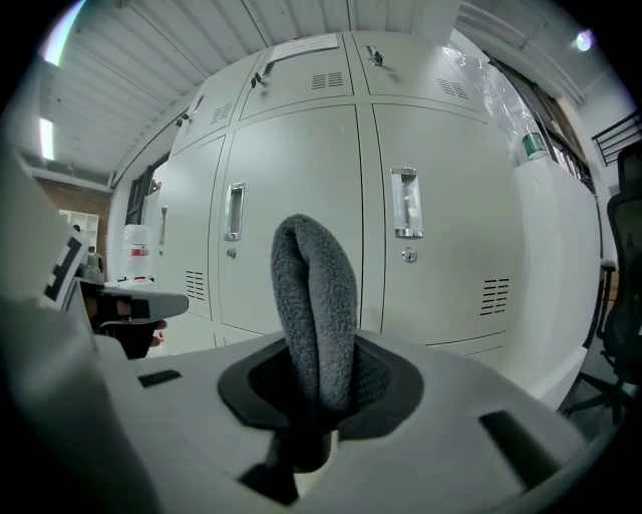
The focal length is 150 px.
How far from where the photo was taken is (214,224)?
0.847 feet

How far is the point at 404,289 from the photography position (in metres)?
0.20

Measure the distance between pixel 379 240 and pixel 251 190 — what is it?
229 millimetres

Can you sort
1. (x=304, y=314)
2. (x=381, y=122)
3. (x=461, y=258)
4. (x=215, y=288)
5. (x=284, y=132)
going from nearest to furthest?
(x=304, y=314) < (x=461, y=258) < (x=381, y=122) < (x=284, y=132) < (x=215, y=288)

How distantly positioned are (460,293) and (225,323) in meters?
0.41

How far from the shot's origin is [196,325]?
0.892 feet

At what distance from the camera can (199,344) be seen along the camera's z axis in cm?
27.2

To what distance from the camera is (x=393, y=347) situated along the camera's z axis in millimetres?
69

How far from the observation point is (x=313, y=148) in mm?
221

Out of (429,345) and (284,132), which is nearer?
(429,345)

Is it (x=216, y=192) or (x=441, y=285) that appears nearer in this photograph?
(x=441, y=285)

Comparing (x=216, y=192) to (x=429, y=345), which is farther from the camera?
(x=216, y=192)

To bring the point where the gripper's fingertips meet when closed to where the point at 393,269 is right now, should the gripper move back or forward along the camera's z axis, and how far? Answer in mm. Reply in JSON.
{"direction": "forward", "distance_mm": 92}

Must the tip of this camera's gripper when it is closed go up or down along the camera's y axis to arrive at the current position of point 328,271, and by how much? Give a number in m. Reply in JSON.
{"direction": "up", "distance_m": 0.043}

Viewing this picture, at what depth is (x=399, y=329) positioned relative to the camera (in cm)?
19.5

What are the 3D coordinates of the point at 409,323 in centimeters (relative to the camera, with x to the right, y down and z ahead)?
(12.9, 10.3, 19.2)

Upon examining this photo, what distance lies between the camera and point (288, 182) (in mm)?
229

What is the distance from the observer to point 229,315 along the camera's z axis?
0.25m

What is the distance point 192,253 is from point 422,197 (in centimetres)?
44.7

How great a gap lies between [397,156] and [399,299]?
216 mm

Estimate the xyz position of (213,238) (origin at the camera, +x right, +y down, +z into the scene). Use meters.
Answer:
(-0.213, -0.029, 0.258)

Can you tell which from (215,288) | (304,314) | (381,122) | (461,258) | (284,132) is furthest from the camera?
(215,288)

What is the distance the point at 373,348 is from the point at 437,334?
20.3 cm

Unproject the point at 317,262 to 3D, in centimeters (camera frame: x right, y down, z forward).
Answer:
(-0.2, 0.5, 8.2)

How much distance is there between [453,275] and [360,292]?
14.4cm

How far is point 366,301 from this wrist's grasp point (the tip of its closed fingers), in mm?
122

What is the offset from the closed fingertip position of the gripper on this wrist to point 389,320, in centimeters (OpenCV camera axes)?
(10.5, 4.5, 9.2)
